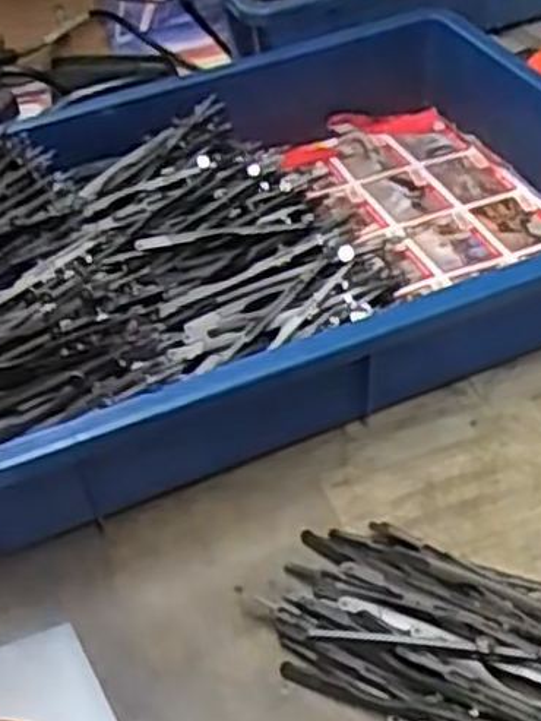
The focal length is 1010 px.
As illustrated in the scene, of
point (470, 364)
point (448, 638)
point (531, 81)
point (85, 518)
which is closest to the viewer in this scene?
point (448, 638)

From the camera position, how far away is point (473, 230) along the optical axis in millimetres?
650

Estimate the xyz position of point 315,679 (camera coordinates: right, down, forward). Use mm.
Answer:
(19, 136, 426)

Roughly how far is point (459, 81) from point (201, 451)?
38.1 cm

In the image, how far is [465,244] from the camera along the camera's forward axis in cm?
64.2

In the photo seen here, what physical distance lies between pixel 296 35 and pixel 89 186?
202 mm

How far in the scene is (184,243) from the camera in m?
0.56

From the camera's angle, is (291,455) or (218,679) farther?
(291,455)

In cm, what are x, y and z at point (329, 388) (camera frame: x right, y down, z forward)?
(2.9, 1.4, 49.5)

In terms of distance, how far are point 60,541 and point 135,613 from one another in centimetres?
6.8

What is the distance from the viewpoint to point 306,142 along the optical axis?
2.359 ft

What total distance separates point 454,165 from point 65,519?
38.0 cm

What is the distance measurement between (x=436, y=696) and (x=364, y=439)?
155 mm

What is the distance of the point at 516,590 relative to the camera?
446 millimetres

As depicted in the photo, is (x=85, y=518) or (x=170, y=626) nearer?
(x=170, y=626)

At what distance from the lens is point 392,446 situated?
0.53 metres

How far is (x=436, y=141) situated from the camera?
2.379 ft

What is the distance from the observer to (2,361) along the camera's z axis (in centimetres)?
49.6

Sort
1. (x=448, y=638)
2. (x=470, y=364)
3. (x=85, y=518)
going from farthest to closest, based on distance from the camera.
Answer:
(x=470, y=364) → (x=85, y=518) → (x=448, y=638)

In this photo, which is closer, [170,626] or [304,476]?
[170,626]

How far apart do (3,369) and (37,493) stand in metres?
0.07

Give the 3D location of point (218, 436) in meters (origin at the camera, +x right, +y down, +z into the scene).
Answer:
(-0.025, 0.037, 0.485)

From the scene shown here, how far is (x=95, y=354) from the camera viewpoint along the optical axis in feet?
1.55
